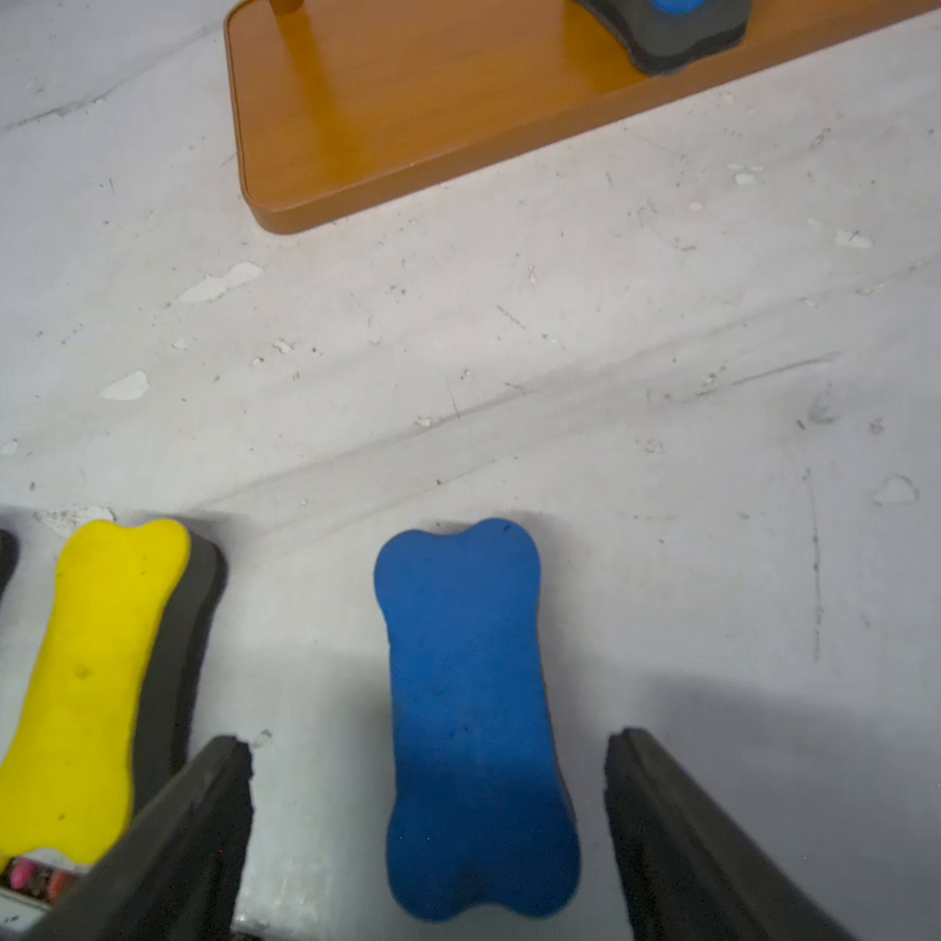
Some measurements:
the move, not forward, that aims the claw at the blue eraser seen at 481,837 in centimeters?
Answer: Right by 1.0 cm and down by 1.5 cm.
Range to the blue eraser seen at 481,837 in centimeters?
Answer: 9.8 cm.
